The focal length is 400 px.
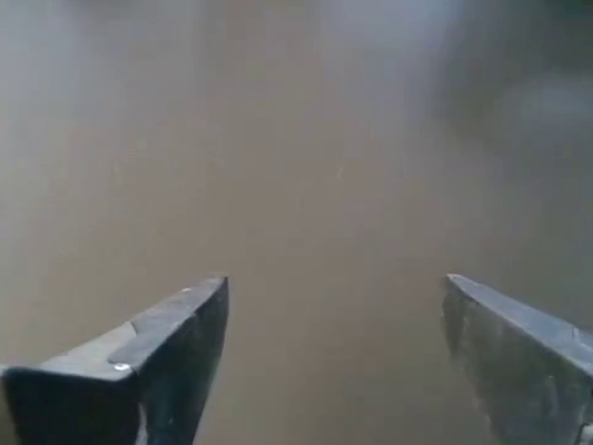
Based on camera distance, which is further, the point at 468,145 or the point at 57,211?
the point at 57,211

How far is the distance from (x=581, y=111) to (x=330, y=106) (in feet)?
0.465

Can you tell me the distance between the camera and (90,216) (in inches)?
10.43

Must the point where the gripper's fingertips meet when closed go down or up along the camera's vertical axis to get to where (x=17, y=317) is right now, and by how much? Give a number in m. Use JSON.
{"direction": "down", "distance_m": 0.040}

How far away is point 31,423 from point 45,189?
0.934ft

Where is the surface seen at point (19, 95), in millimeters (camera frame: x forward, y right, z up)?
(324, -230, 105)

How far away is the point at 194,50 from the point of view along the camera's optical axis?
303 mm

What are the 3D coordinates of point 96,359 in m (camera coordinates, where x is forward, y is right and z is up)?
(0.063, -0.032, -0.022)

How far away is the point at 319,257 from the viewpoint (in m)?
0.223

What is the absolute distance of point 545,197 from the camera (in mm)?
211

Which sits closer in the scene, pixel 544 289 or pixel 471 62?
pixel 544 289

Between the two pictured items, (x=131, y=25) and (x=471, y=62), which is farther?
(x=131, y=25)

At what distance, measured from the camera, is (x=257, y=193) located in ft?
0.808

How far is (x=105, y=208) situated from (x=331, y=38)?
194 millimetres

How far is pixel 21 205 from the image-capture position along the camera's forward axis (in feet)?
0.921

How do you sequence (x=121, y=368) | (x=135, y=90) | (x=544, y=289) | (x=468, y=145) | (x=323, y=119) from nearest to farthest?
(x=121, y=368)
(x=544, y=289)
(x=468, y=145)
(x=323, y=119)
(x=135, y=90)

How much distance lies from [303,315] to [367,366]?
0.041 metres

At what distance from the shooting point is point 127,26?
0.329 m

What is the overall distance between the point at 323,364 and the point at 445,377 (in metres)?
0.059

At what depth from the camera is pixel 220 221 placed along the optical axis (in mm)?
244

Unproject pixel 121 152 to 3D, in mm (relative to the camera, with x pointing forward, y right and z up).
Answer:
(280, -124, 49)

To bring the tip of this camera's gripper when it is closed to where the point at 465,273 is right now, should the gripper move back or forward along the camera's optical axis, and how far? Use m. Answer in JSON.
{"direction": "forward", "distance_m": 0.096}

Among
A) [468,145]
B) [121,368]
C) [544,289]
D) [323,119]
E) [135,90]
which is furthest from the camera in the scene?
[135,90]

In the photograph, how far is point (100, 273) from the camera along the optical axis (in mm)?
248

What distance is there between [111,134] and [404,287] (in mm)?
229

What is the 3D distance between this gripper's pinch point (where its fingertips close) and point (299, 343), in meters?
0.108

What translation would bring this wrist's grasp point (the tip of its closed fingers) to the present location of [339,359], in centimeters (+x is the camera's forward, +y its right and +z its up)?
(9.3, 1.3, -4.9)
